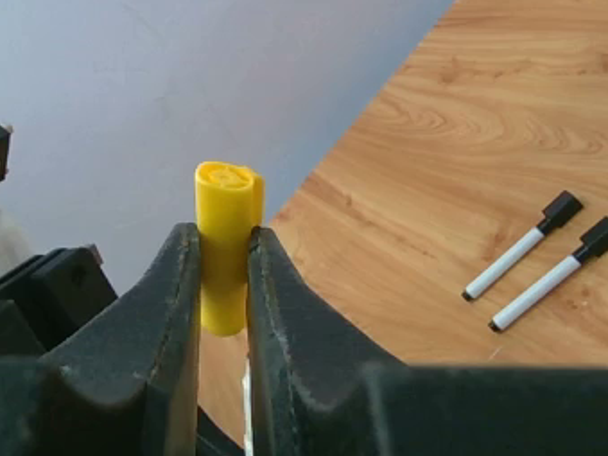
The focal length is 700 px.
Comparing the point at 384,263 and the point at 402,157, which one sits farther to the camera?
the point at 402,157

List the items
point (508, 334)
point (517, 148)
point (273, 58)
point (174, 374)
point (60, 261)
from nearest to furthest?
point (174, 374) → point (60, 261) → point (508, 334) → point (517, 148) → point (273, 58)

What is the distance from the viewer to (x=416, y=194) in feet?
2.14

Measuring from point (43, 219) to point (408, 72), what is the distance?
1.482ft

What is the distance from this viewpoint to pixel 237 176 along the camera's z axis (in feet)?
0.46

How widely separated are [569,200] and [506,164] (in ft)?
0.32

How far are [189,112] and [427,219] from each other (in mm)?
329

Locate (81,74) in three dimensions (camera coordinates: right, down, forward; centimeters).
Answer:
(-24.8, -17.1, 74.6)

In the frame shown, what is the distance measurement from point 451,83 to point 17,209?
0.49 metres

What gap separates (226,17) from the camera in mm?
789

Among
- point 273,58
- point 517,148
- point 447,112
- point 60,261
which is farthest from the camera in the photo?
point 273,58

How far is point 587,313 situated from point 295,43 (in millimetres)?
500

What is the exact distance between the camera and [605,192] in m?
0.50

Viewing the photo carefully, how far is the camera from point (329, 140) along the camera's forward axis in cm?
88.3

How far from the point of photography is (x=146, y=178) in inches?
31.81

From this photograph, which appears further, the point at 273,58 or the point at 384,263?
the point at 273,58

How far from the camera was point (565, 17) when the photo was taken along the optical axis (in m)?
0.66

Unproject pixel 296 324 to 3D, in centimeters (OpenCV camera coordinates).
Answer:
(-0.1, 1.2, 9.5)

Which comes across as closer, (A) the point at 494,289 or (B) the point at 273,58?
(A) the point at 494,289

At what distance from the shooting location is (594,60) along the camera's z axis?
0.59 m

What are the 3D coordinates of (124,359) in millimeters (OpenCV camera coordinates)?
(-21, 15, 80)

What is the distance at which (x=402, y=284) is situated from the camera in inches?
23.26

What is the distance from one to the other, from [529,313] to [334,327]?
0.42m
